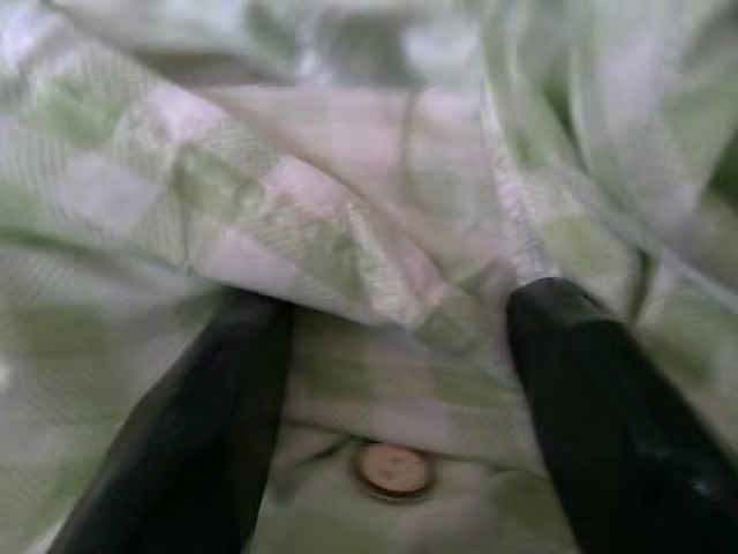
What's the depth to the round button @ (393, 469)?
About 0.09 m.
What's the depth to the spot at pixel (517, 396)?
About 0.09 m.
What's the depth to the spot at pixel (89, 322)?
About 0.08 m.
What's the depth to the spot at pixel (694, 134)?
About 0.08 m.
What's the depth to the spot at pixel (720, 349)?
About 0.09 m.
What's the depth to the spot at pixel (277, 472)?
About 0.08 m.
